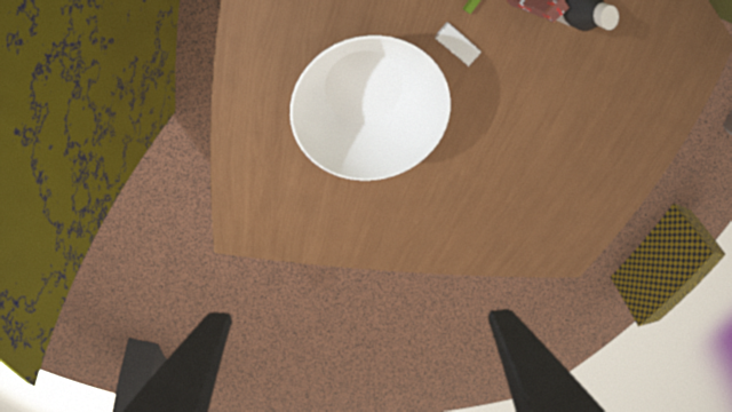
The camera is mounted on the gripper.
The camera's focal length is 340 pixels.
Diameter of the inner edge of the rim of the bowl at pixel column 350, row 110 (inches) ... 7.5
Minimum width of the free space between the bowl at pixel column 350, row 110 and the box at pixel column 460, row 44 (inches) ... 2.1
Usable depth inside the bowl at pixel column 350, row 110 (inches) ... 3.5
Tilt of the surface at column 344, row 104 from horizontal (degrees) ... 0
